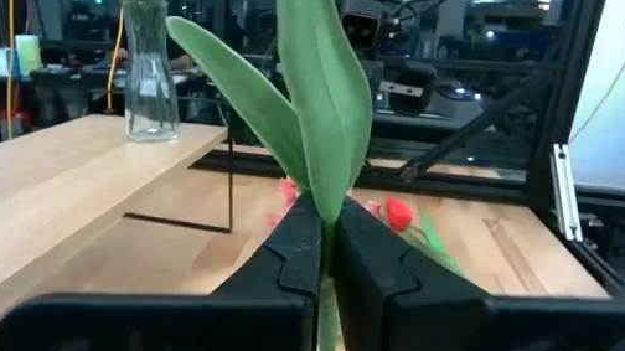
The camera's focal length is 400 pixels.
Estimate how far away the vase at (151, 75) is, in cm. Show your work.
Real size ≈ 14.3 cm
Edge pixels: (149, 0), (153, 140)
Apparent size = √((153 − 149)² + (140 − 0)²) = 140 px
Distance = focal length × real size ÷ apparent size = 400 × 14.3 ÷ 140 = 40.9 cm
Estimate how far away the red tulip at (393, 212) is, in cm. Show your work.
Real size ≈ 4.2 cm
Edge pixels: (385, 204), (407, 226)
Apparent size = √((407 − 385)² + (226 − 204)²) = 31 px
Distance = focal length × real size ÷ apparent size = 400 × 4.2 ÷ 31 = 54.2 cm
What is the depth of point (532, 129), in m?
0.664
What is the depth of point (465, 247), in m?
0.534
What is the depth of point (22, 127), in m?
3.744
